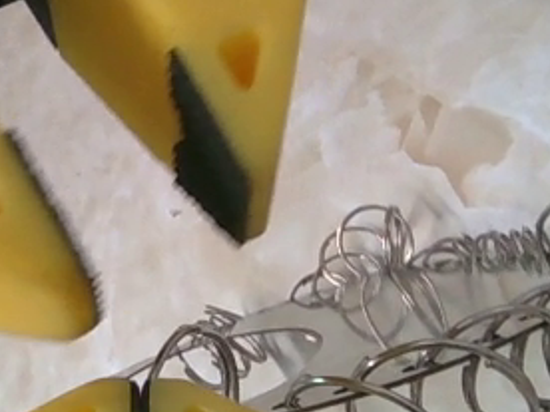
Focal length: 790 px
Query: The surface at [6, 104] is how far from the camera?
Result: 0.496 metres.
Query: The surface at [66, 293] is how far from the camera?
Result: 0.070 metres.
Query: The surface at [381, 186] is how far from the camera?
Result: 0.273 metres.
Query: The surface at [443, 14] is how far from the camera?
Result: 0.285 metres.
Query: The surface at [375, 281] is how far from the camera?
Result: 0.261 metres.
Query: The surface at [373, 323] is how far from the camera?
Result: 0.253 metres.
